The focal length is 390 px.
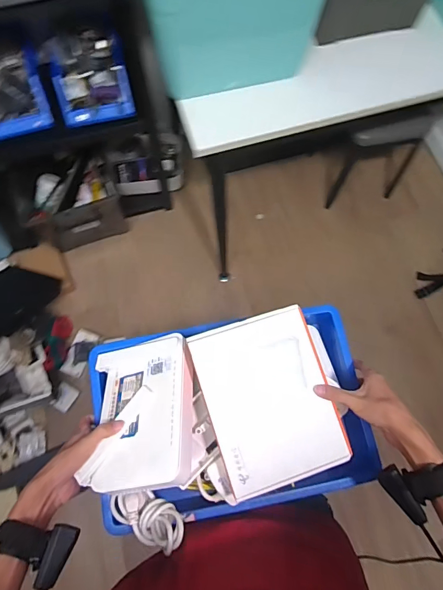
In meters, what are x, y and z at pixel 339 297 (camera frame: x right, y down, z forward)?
(0.538, 0.013, 1.789)

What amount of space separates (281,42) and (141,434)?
926 millimetres

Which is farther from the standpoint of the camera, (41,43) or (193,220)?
(193,220)

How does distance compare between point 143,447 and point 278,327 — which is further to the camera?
point 278,327

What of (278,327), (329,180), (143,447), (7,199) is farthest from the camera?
(329,180)

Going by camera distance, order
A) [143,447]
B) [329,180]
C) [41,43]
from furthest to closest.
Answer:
[329,180]
[41,43]
[143,447]

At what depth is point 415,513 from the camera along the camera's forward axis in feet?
1.67

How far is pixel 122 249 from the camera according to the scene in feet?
5.62

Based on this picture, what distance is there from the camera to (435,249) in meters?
1.75

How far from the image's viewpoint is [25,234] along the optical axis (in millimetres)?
1384

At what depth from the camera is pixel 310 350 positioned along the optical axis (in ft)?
1.95

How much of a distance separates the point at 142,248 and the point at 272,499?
4.241 ft

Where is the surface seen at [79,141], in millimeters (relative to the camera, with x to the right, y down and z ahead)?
(-577, -621, 1593)

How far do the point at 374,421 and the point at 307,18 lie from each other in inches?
35.27

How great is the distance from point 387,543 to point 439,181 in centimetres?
150.0

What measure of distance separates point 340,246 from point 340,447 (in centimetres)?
138.8

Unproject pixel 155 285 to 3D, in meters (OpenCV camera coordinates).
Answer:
(-0.285, -0.042, 1.695)

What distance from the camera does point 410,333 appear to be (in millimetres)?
1691

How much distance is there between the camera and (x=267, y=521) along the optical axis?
606mm

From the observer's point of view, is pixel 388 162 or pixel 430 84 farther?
pixel 388 162

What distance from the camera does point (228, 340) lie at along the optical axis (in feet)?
1.92

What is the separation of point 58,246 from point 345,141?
1.30m

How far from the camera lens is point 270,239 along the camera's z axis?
5.576ft
